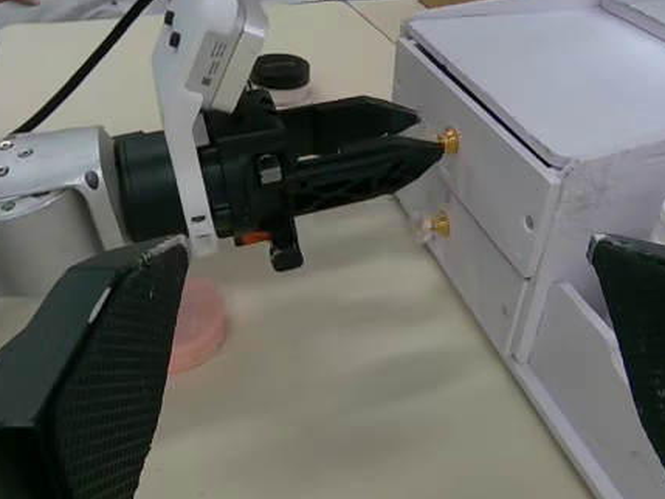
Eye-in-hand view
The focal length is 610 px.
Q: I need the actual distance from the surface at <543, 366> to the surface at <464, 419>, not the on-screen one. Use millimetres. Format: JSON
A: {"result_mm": 42}
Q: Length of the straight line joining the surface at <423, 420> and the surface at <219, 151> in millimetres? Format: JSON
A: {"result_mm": 148}
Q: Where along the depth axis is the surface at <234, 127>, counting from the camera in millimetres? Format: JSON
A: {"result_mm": 237}
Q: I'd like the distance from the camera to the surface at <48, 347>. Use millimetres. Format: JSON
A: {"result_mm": 65}
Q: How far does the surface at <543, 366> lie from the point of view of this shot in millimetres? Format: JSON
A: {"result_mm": 270}
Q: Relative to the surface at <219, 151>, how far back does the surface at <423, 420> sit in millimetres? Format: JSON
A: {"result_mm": 48}
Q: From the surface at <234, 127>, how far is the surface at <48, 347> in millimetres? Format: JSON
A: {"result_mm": 181}
